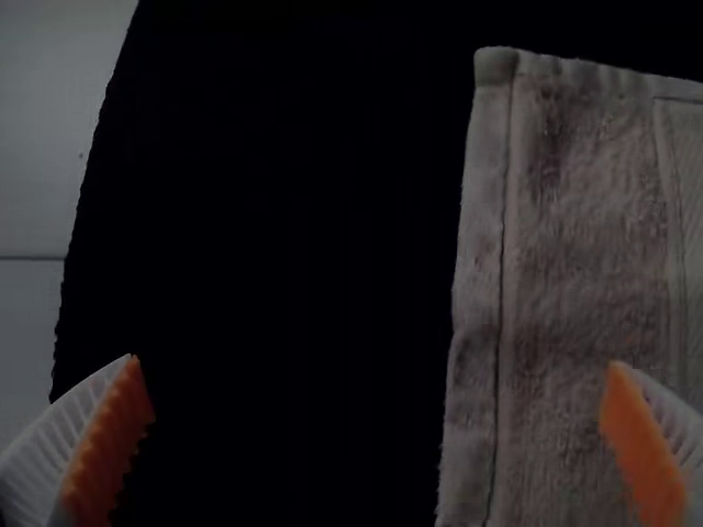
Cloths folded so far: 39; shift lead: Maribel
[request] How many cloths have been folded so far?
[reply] 39 cloths
[request] The side hem at [477, 276] from pixel [7, 385], distance? No need to be exact.
[reply] The actual distance between the side hem at [477, 276] and pixel [7, 385] is close to 0.17 m.
[request] How far away does the side hem at [477, 276] sit from the point where this was shot? No need to be exact.
[reply] Looking through the camera, the side hem at [477, 276] is about 0.17 m away.
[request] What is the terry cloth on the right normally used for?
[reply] It is normally used for drying or wiping things.
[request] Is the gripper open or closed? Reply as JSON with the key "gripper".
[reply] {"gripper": "open"}
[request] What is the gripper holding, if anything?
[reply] Nothing
